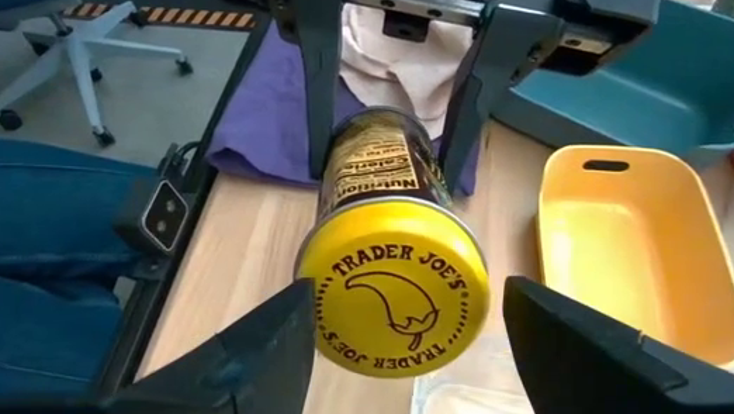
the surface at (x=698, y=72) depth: 40.1 cm.
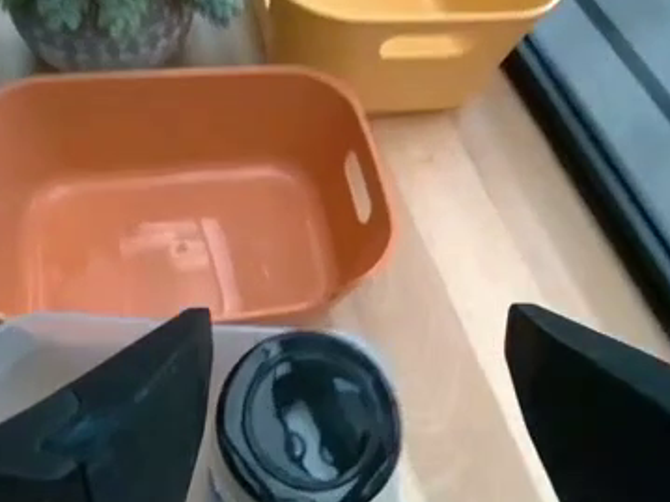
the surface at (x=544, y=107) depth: 35.2 cm.
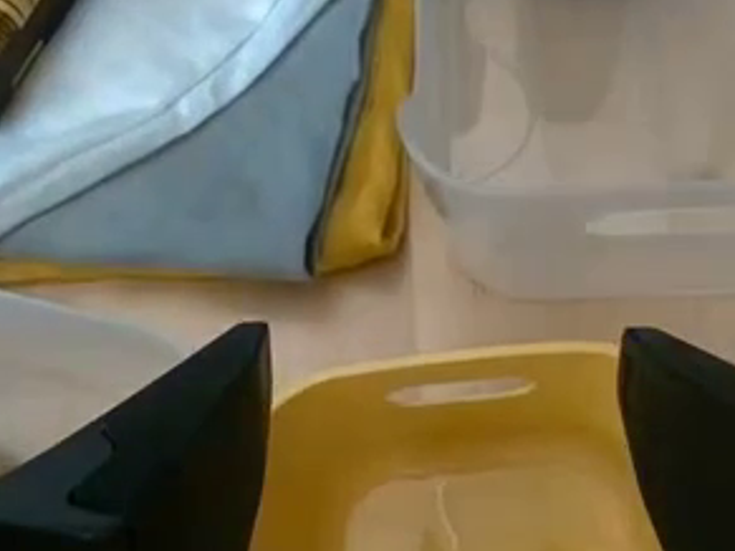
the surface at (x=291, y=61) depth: 27.4 cm.
